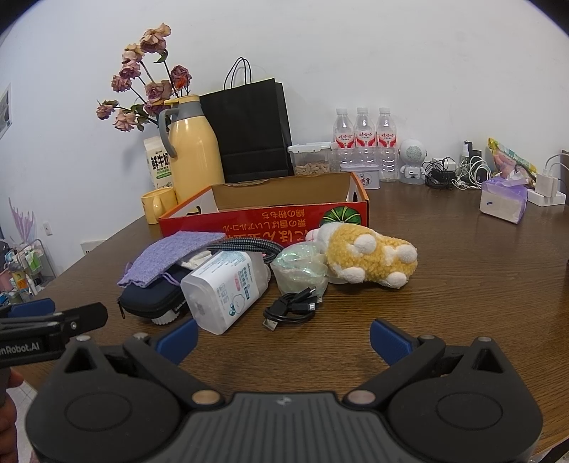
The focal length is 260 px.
Q: Looking at this photo, what's the depth of pixel (x=484, y=410)? Measure in mm. Return JSON.
A: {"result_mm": 41}
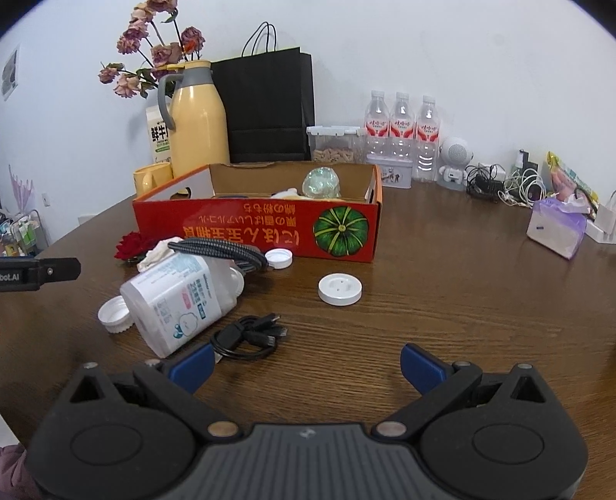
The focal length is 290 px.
Q: Looking at this photo, what's the depth of pixel (x=160, y=229)? Measure in mm. Return JSON.
A: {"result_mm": 351}
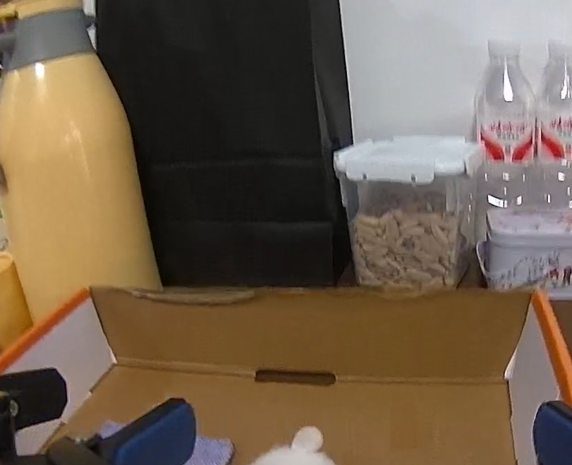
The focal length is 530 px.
Q: Looking at this photo, what's the depth of pixel (x=397, y=73)? Measure in mm. Return JSON.
A: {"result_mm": 539}
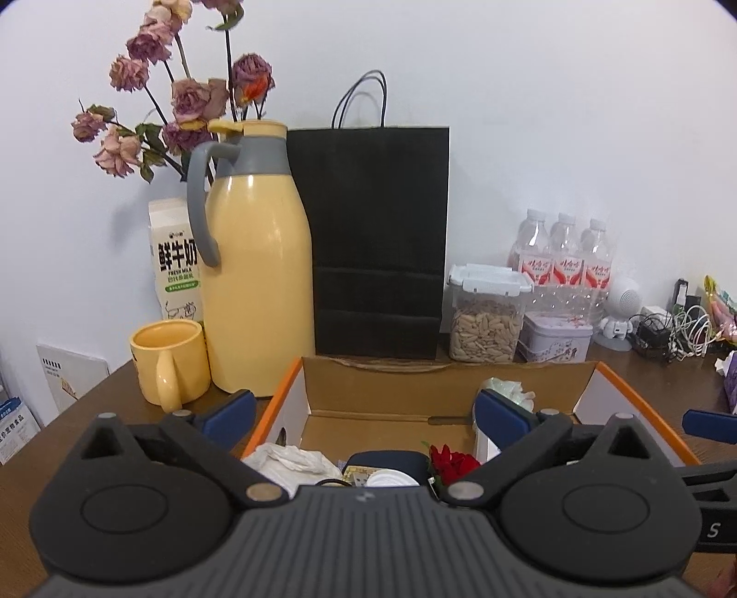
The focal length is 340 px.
Q: Looking at this photo, what's the depth of pixel (x=617, y=367)? Measure in mm. Return JSON.
A: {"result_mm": 454}
